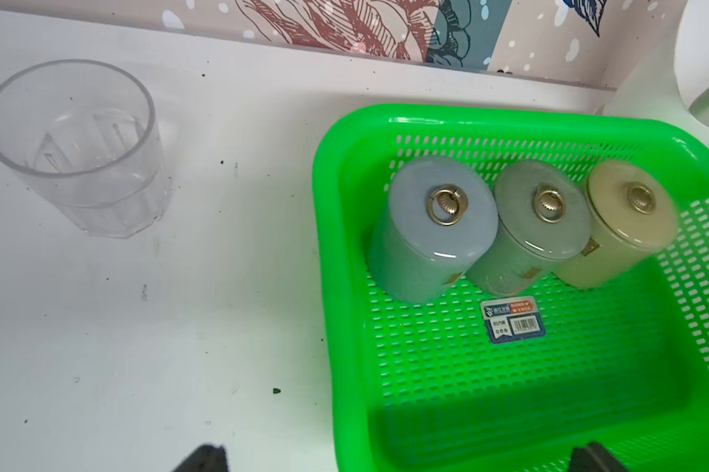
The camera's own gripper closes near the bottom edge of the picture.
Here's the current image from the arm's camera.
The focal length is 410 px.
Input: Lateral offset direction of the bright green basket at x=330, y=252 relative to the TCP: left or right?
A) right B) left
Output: B
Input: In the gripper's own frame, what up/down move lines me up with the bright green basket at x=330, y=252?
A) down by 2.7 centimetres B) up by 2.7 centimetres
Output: A
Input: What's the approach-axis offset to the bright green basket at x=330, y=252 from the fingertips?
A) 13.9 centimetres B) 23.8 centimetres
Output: A
